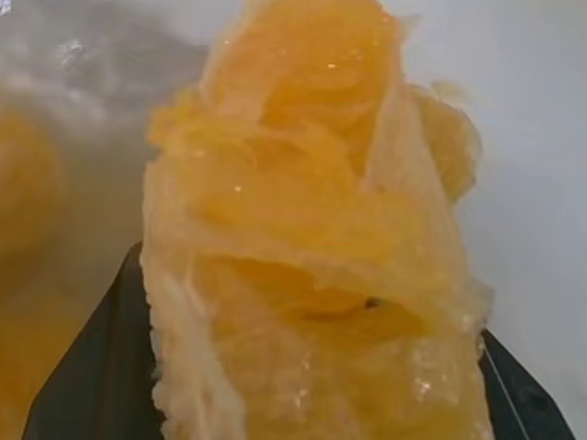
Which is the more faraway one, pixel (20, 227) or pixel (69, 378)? Pixel (20, 227) is the farther one.
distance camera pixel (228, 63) Looks like 7.3 centimeters.
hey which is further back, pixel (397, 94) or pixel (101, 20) Pixel (101, 20) is further.
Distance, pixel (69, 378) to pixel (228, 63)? Looks like 3.6 centimeters.
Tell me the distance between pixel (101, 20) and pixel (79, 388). Somewhere around 7.0 centimeters.
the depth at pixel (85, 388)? Its depth is about 6.9 centimeters.
